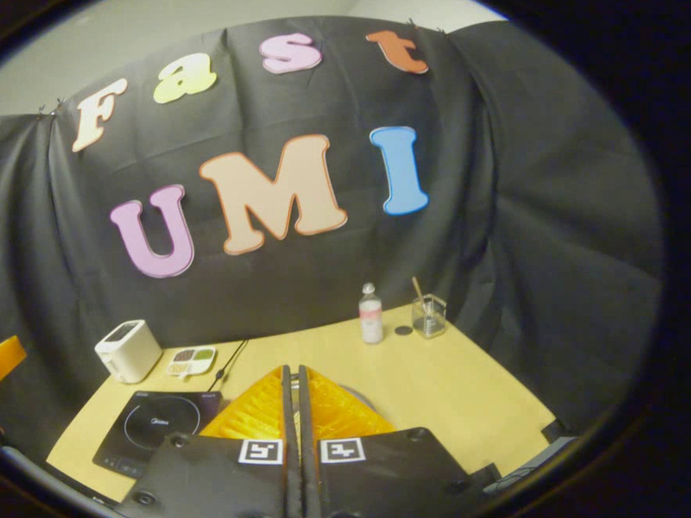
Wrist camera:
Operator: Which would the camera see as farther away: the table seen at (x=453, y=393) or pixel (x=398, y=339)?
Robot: Pixel (x=398, y=339).
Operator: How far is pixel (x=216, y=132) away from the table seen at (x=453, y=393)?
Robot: About 94.7cm.
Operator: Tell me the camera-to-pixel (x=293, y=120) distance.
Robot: About 61.8cm.
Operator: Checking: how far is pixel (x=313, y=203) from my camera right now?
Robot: About 69.5cm.
